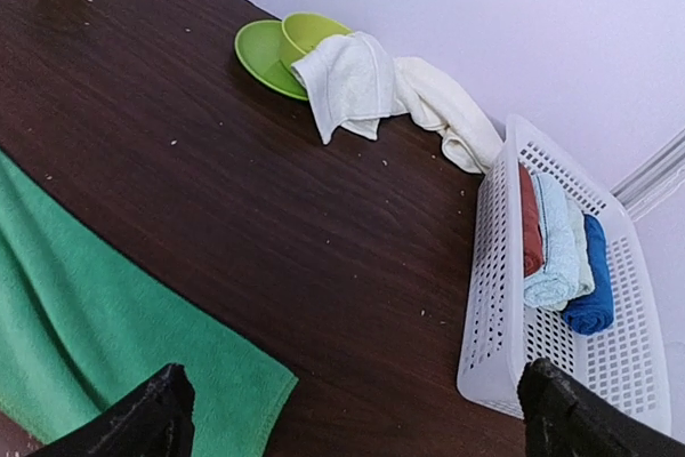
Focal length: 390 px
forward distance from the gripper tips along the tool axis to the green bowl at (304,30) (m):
0.416
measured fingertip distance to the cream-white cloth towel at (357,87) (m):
0.344
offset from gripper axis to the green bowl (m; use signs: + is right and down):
[-0.061, -0.078]
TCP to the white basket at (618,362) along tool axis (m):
0.164
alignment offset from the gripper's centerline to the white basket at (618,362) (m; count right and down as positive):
[0.302, 0.236]
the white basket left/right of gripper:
right
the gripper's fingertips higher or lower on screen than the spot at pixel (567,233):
lower
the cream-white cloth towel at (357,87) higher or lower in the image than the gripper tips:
higher
